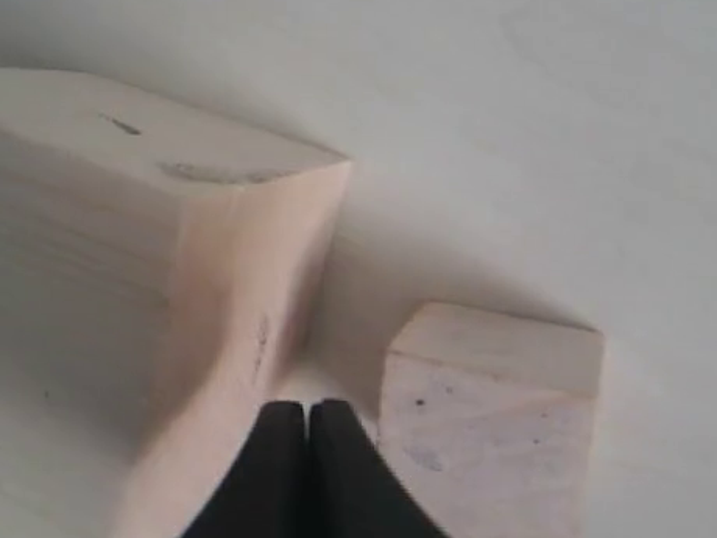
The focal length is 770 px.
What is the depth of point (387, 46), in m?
0.181
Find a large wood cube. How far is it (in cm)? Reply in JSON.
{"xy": [61, 261], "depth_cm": 12.6}
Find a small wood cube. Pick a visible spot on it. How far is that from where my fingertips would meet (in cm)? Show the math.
Where the fingertips would meet: at (306, 462), depth ≈ 12.0 cm
Small wood cube: at (488, 392), depth ≈ 14.1 cm
Forward = object depth − fingertip depth = 14.1 − 12.0 = 2.1 cm
Right of the fingertips ≈ 3.3 cm
Down from the fingertips ≈ -0.7 cm
Total distance = √(forward² + right² + down²) = √(2.1² + 3.3² + (-0.7)²) = 4.0 cm
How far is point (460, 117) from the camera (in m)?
0.177
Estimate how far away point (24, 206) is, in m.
0.127
